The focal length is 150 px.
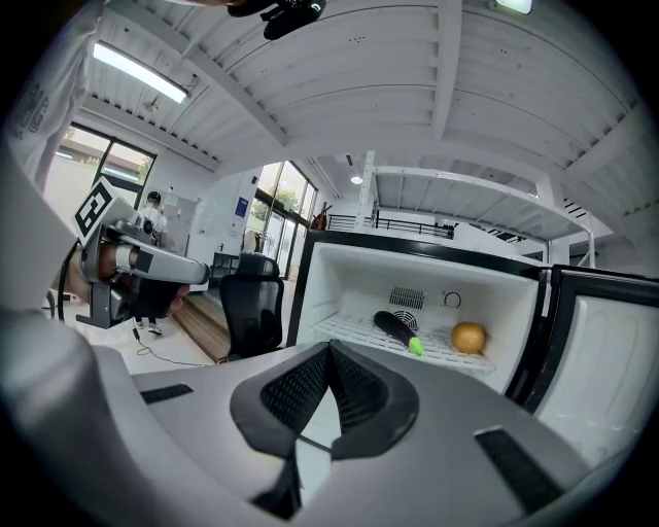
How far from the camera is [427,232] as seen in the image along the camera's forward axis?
5717 millimetres

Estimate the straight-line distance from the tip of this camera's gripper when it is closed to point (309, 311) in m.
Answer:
0.16

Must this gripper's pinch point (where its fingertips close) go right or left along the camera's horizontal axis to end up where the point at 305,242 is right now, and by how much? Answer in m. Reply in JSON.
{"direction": "left", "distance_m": 0.036}

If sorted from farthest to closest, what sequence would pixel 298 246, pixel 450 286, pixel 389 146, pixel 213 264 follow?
pixel 298 246 > pixel 213 264 > pixel 389 146 > pixel 450 286

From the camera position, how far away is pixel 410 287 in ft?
1.25

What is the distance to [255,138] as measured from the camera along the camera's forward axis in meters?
1.82

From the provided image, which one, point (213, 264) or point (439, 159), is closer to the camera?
point (439, 159)

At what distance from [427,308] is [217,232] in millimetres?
3747

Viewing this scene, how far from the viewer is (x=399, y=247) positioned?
8.25 inches

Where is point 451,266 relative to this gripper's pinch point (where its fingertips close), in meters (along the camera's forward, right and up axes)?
(0.076, 0.175, 0.049)

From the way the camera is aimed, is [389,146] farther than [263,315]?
Yes

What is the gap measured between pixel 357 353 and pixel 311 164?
5772mm

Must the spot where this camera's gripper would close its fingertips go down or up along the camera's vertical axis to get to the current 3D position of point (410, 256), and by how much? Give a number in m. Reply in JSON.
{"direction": "up", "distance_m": 0.062}

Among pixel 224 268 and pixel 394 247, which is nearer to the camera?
pixel 394 247

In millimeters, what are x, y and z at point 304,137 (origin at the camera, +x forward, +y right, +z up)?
(1728, -341, 1678)

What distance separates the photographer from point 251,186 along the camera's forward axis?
3462 mm

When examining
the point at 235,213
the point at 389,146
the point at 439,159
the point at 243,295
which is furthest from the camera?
the point at 235,213

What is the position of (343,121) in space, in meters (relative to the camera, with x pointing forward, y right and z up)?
(1.440, 0.158, 1.647)

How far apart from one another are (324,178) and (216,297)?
5275 mm

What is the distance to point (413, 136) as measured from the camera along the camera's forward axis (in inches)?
50.35

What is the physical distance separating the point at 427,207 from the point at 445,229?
602.8 cm

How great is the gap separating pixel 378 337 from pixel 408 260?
17.1 centimetres

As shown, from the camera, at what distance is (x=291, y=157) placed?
1903mm

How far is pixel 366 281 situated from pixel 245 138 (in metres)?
2.78

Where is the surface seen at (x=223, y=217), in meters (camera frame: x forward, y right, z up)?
(2.958, -2.323, 0.997)

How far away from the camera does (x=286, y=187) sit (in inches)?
191.14

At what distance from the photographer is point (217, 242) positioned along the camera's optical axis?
2922 mm
